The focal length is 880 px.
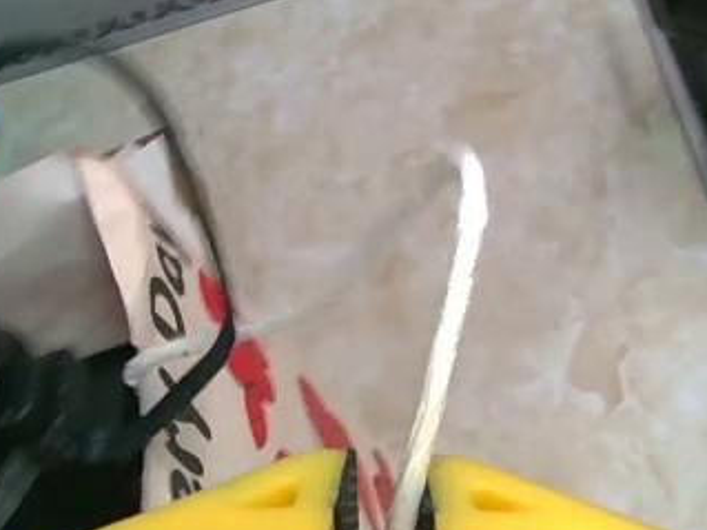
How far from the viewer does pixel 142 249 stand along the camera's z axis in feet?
0.707

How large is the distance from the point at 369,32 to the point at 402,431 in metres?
0.298

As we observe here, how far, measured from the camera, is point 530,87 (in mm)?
527

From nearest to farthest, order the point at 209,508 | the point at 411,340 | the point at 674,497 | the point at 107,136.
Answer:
1. the point at 209,508
2. the point at 674,497
3. the point at 411,340
4. the point at 107,136

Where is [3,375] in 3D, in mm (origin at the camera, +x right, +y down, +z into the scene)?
(-60, 19, 153)

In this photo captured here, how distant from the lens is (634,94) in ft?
1.629

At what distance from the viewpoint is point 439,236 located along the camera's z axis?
49.2cm

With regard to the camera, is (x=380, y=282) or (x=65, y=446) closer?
(x=65, y=446)

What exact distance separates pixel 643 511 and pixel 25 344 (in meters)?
0.298

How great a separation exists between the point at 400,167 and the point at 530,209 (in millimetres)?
90

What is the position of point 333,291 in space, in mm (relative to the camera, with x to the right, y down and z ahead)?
(-11, 14, 498)

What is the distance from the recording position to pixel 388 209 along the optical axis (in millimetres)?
516

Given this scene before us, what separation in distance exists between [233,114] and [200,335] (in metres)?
0.404

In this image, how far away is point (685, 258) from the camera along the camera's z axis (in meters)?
0.432

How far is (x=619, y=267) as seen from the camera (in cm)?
44.2

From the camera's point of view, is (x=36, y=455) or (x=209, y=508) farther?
(x=36, y=455)

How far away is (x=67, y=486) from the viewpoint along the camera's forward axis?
163 mm

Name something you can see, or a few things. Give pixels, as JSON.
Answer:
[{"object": "bag", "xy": [160, 282]}, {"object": "thin white handle", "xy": [446, 327]}]
